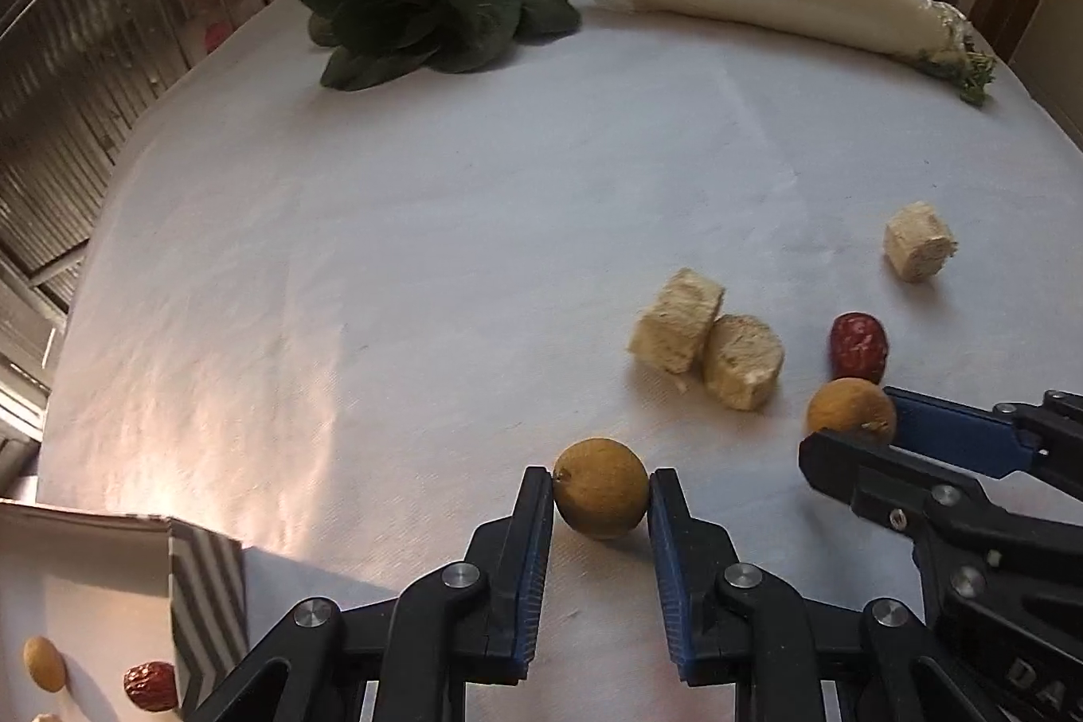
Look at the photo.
> Suppose the camera faces due south. Is the red date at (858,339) on the west or east side of the round brown fruit at (601,479)?
A) east
B) west
B) west
> Which direction should the round brown fruit at (601,479) be nudged, right or left, to bring it sideways toward the red date in the picture?
A) left
B) right
B) right
